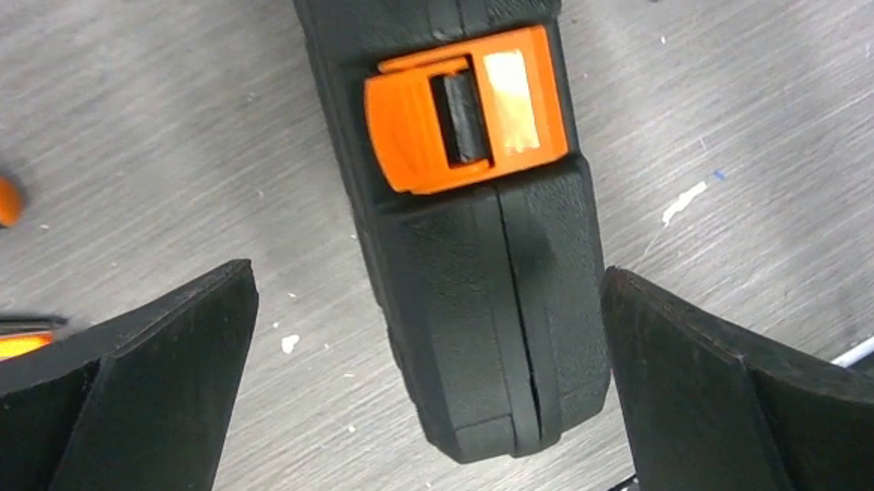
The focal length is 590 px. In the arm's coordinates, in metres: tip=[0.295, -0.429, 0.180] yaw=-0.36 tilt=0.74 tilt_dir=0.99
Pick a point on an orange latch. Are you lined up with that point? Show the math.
Orange latch: at (506, 68)
Where the gripper would land if lowered straight down: (419, 264)
Gap right in the image ≈ 0.021 m
Gap up in the image ≈ 0.053 m
Image right, in the arm's axes = (cos(yaw), sin(yaw)) = (cos(-0.36), sin(-0.36)) = (0.936, -0.352)
Image up, in the arm's axes = (-sin(yaw), cos(yaw)) = (0.352, 0.936)
Move = gap right × image right + gap up × image up = 0.021 × (0.936, -0.352) + 0.053 × (0.352, 0.936) = (0.038, 0.042) m
New position = tip + move = (0.295, -0.429) + (0.038, 0.042) = (0.333, -0.387) m
Length of the move = √(0.038² + 0.042²) = 0.057 m
Lined up (within 0.02 m)? 0.057 ≥ 0.02, so no
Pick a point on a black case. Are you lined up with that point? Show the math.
Black case: at (487, 270)
Where the gripper would land if lowered straight down: (419, 264)
Gap right in the image ≈ 0.019 m
Gap up in the image ≈ -0.002 m
Image right, in the arm's axes = (cos(yaw), sin(yaw)) = (cos(-0.36), sin(-0.36)) = (0.936, -0.352)
Image up, in the arm's axes = (-sin(yaw), cos(yaw)) = (0.352, 0.936)
Move = gap right × image right + gap up × image up = 0.019 × (0.936, -0.352) + (-0.002) × (0.352, 0.936) = (0.017, -0.009) m
New position = tip + move = (0.295, -0.429) + (0.017, -0.009) = (0.312, -0.438) m
Length of the move = √(0.017² + (-0.009)²) = 0.019 m
Lined up (within 0.02 m)? 0.019 < 0.02, so yes
